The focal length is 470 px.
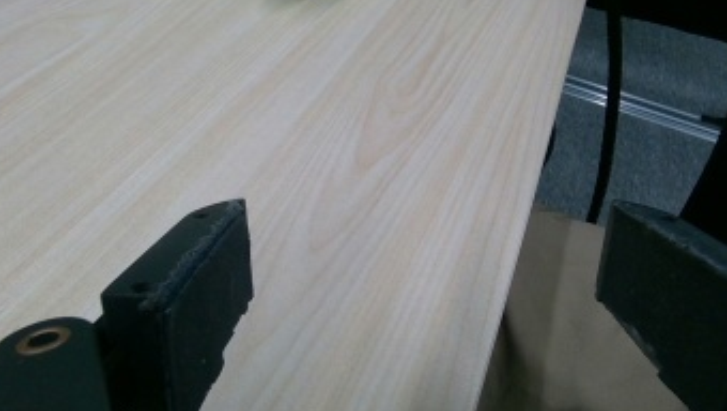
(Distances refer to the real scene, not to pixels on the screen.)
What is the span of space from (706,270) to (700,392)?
20 mm

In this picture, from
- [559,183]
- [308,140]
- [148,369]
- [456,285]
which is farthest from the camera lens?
[559,183]

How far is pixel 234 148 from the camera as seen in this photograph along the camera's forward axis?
196 millimetres

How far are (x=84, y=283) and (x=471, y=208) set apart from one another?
0.139 m

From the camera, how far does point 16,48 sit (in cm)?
22.9

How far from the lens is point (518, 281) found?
0.778 ft

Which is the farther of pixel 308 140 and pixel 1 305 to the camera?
pixel 308 140

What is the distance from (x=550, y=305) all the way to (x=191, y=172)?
0.179 metres

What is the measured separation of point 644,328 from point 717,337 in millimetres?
16

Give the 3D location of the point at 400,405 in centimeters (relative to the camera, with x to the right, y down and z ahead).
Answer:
(1.1, 5.9, 13.7)

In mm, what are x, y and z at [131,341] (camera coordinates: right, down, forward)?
(-32, 19, 66)

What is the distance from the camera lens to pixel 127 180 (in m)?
0.184

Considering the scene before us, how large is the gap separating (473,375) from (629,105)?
3.814ft

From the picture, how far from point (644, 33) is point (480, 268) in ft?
4.763

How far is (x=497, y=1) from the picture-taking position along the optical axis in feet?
0.921

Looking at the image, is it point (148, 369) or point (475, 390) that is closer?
point (148, 369)

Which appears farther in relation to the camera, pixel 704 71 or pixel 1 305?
pixel 704 71

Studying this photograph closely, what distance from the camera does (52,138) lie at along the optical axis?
0.639ft

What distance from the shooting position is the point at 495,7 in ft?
0.909

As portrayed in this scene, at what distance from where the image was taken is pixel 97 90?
21.3 centimetres

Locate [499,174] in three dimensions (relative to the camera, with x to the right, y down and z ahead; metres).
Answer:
(0.058, -0.013, 0.195)

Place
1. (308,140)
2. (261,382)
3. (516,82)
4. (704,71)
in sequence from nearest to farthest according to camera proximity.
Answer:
(261,382) < (308,140) < (516,82) < (704,71)

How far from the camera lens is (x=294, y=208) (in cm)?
17.9
